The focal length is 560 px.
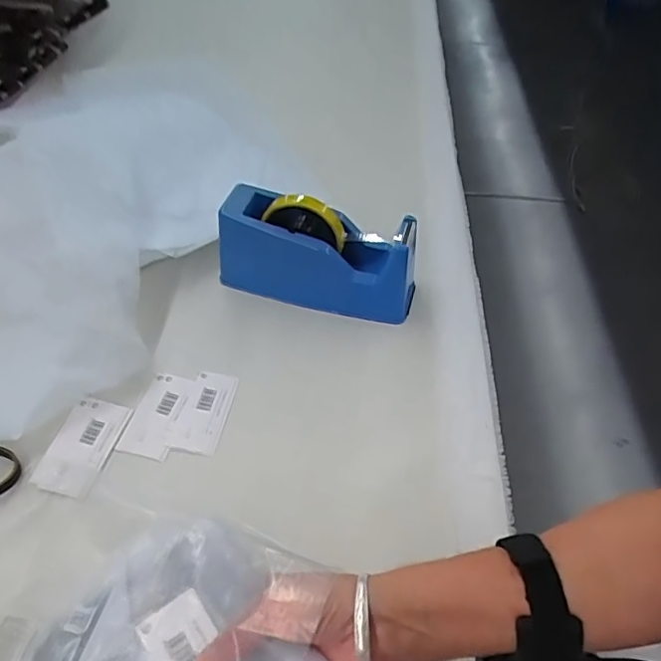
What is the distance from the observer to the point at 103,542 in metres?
0.412

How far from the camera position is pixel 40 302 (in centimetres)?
51.2

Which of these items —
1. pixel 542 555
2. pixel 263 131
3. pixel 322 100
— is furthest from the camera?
pixel 263 131

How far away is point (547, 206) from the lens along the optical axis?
227.7 cm

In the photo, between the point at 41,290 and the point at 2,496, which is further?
the point at 41,290

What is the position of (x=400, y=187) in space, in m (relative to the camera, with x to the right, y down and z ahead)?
(0.168, -0.342, 1.347)

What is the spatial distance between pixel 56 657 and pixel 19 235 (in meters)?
0.369

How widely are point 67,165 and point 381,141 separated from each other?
0.747 metres

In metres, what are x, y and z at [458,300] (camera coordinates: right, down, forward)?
(0.139, -0.033, 0.611)

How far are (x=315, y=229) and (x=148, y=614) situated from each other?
0.367 metres

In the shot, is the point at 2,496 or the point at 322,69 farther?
the point at 322,69

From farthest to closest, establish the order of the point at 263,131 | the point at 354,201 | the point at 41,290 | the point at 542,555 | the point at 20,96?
the point at 354,201
the point at 263,131
the point at 20,96
the point at 41,290
the point at 542,555

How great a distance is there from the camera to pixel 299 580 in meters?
0.334

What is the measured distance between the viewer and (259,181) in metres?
1.395

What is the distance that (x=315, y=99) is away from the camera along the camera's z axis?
1075 millimetres

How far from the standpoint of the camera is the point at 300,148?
127.7cm

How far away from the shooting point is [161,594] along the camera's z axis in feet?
1.168

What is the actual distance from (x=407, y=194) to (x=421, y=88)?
442mm

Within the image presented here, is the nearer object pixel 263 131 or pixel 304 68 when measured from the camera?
pixel 304 68

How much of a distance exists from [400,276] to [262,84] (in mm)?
681

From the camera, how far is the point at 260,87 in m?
1.065

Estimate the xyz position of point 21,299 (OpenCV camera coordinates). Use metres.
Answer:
(-0.282, -0.029, 0.514)

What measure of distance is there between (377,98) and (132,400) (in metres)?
0.753
